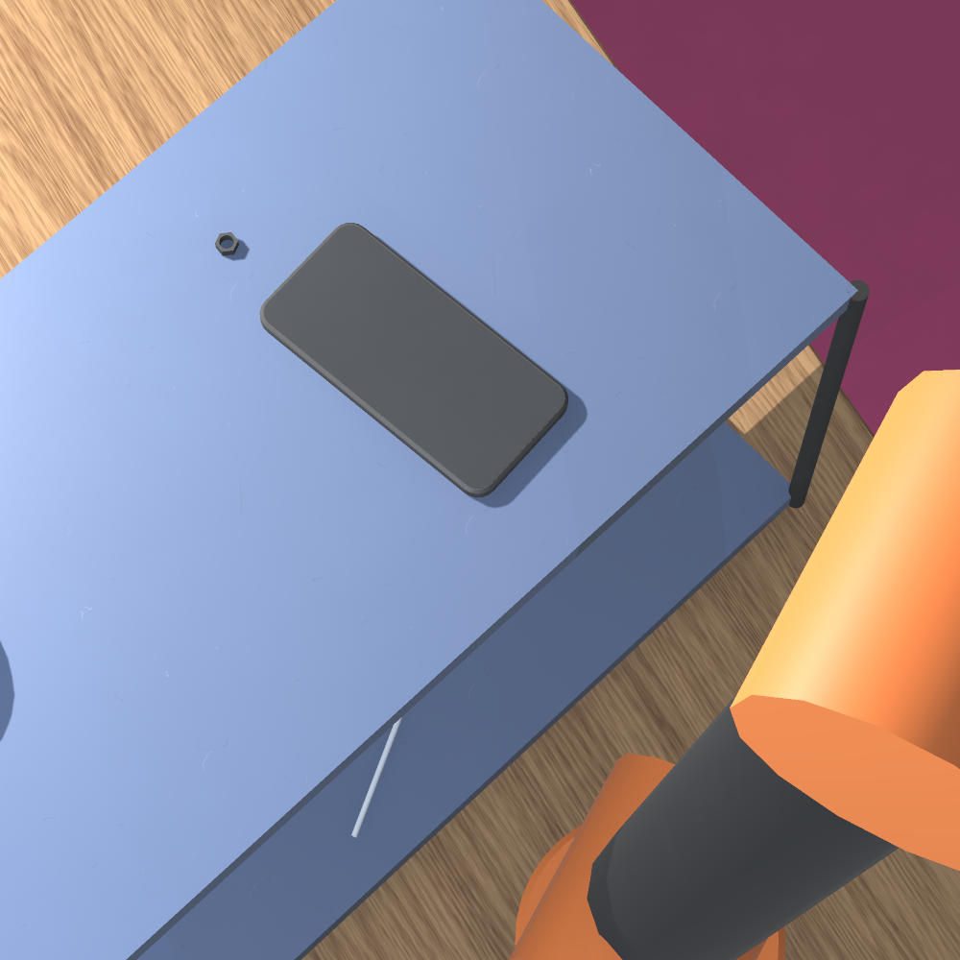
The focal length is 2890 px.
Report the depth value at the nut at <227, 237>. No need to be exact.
Roughly 1.4 meters from the viewpoint.
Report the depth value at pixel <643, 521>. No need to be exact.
Roughly 1.6 meters from the viewpoint.
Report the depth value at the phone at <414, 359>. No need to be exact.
Roughly 1.3 meters from the viewpoint.
